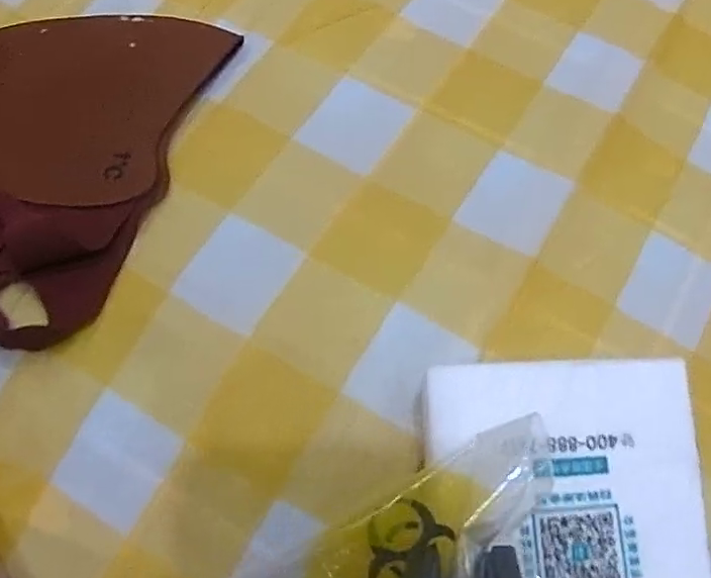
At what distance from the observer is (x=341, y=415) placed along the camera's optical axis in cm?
19.9

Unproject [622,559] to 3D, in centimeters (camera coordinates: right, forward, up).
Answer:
(6.4, 16.8, -6.5)

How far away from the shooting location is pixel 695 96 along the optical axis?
0.245 meters

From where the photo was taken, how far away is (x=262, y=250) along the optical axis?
0.219 meters

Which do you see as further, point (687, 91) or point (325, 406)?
point (687, 91)

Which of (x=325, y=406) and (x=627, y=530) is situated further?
(x=325, y=406)

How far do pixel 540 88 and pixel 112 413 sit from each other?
16.8 cm

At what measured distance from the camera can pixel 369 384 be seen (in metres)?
0.202

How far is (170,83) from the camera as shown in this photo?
242 mm

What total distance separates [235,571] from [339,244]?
9.5 cm

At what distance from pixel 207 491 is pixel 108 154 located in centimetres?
11.0

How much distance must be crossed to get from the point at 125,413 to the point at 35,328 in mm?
36

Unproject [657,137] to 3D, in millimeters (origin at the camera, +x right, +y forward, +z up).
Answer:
(99, 236, 53)

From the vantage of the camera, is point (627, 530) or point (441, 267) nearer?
point (627, 530)

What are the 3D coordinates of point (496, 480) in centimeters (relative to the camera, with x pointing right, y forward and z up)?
(3.2, 16.9, -4.4)

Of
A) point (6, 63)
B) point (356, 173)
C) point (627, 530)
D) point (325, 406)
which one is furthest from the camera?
point (6, 63)

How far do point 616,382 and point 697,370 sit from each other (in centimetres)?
3.5

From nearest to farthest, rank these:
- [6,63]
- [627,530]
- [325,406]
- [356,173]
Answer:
[627,530] < [325,406] < [356,173] < [6,63]

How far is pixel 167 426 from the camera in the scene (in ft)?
0.651

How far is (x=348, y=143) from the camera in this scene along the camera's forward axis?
234 mm

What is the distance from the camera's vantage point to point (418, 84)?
9.62 inches

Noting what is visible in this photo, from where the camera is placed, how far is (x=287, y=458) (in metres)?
0.194

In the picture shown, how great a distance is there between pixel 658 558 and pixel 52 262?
0.187 meters
